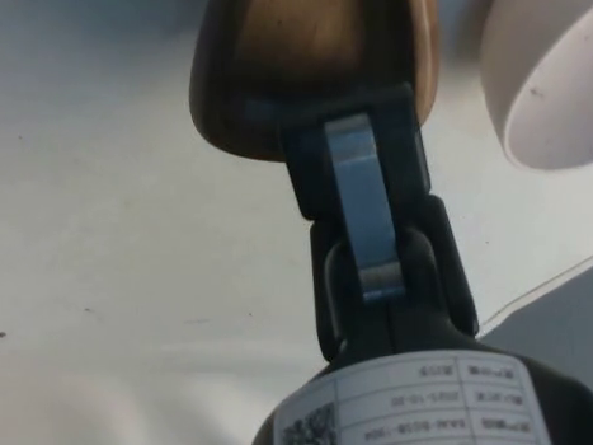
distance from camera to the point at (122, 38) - 26.6 centimeters.
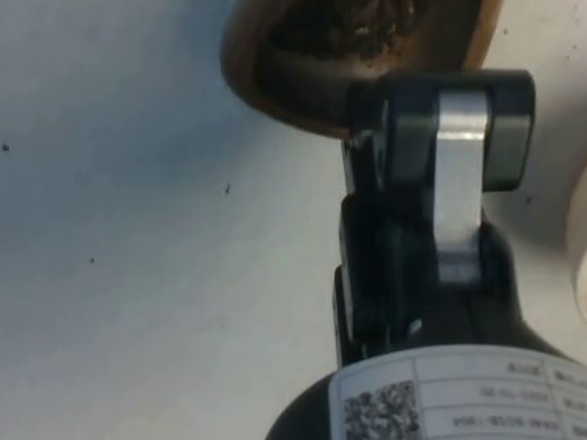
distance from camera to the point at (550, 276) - 38.3 centimeters.
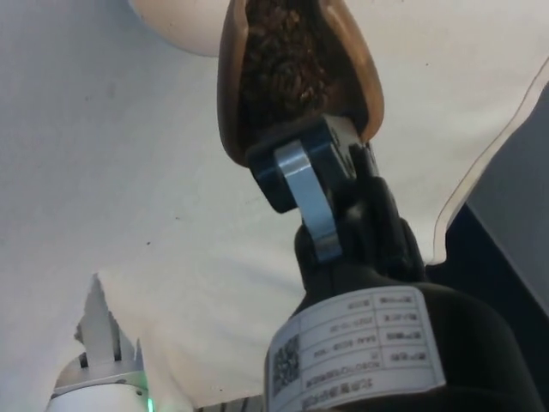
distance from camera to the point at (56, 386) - 64.2 centimeters.
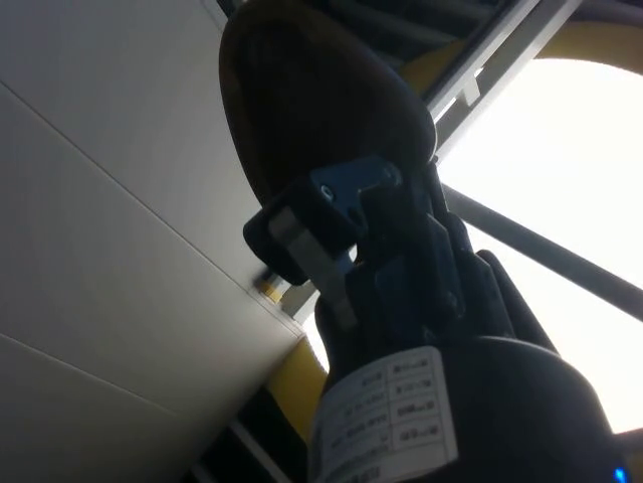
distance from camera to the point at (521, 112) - 198.5 centimeters.
